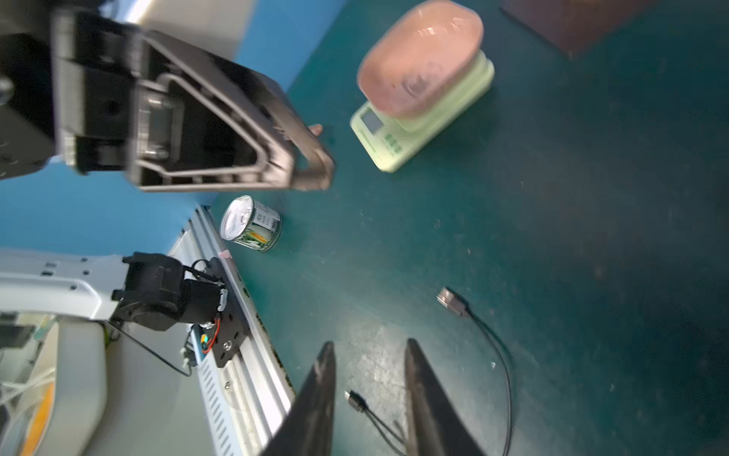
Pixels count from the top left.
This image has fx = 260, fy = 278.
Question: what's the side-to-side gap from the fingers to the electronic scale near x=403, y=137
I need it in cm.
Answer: right by 5.1

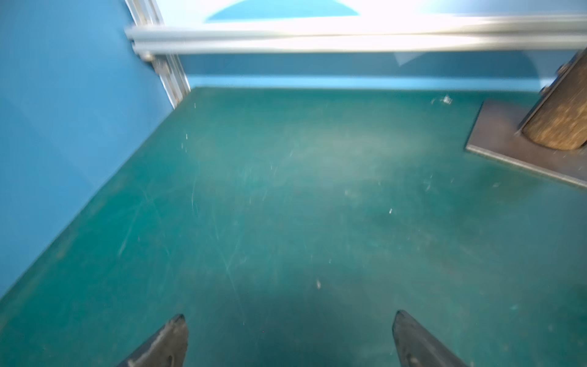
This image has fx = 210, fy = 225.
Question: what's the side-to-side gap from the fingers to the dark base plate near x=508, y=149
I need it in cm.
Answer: right by 25.2

